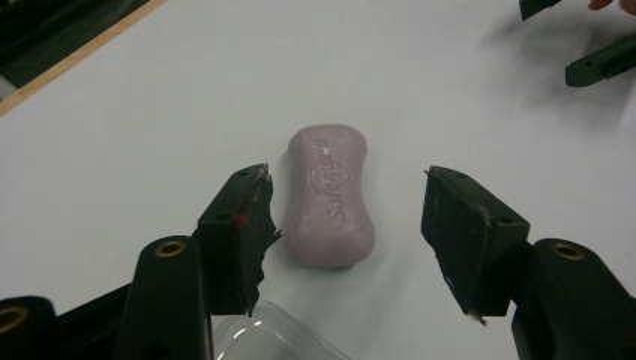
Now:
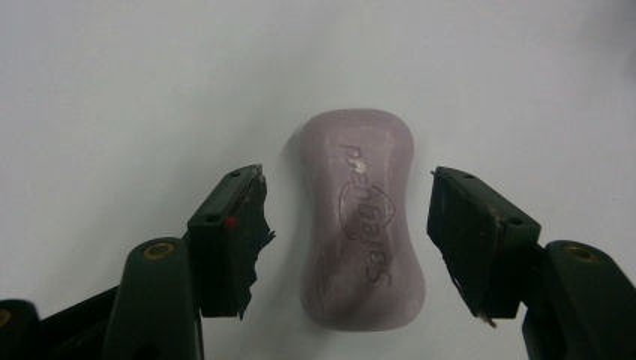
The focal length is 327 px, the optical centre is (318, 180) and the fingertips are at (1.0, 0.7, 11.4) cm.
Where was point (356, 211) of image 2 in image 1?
[322, 176]
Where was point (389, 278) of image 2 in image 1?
[343, 215]
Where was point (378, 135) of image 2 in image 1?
[339, 133]
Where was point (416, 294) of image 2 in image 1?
[365, 230]
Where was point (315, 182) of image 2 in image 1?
[298, 164]
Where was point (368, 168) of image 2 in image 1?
[331, 151]
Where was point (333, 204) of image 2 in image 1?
[307, 173]
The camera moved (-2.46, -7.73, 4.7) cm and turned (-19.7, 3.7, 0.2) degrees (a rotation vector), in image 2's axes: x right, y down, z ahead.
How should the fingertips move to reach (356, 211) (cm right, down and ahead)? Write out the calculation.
Same point in image 1: (322, 176)
Lens distortion: small
With the camera's turn undone = (322, 176) rotated by (19.7, -3.7, -0.2) degrees = (300, 58)
Disparity in y = 58 − 211 = -153 px
Pixels from centre = 58 − 180 = -122 px
Depth = (focal length × move down − pixels from centre × move ahead) / disparity = (327 × (-7.73) − (-122) × 4.7) / (-153) = (-2527.71 − (-573.4)) / (-153) = -1954.31 / (-153) = 12.8 cm
Right of the camera = (x − centre x) × depth / focal length = (356 − 318) × 12.8 / 327 = 1.5 cm
Down from the camera = (y − centre y) × depth / focal length = (211 − 180) × 12.8 / 327 = 1.2 cm
From the fingertips = (right, down, depth) − fingertips = (1.5, 1.2, 12.8) − (1.0, 0.7, 11.4) = (0.5, 0.5, 1.4) cm
Between the fingers? maybe
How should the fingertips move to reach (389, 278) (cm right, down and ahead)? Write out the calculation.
Same point in image 1: (343, 215)
Lens distortion: small
With the camera's turn undone = (343, 215) rotated by (19.7, -3.7, -0.2) degrees = (322, 101)
Disparity in y = 101 − 278 = -177 px
Pixels from centre = 101 − 180 = -79 px
Depth = (focal length × move down − pixels from centre × move ahead) / disparity = (327 × (-7.73) − (-79) × 4.7) / (-177) = (-2527.71 − (-371.3)) / (-177) = -2156.41 / (-177) = 12.2 cm
Right of the camera = (x − centre x) × depth / focal length = (389 − 318) × 12.2 / 327 = 2.6 cm
Down from the camera = (y − centre y) × depth / focal length = (278 − 180) × 12.2 / 327 = 3.7 cm
From the fingertips = (right, down, depth) − fingertips = (2.6, 3.7, 12.2) − (1.0, 0.7, 11.4) = (1.6, 3.0, 0.8) cm
Between the fingers? no
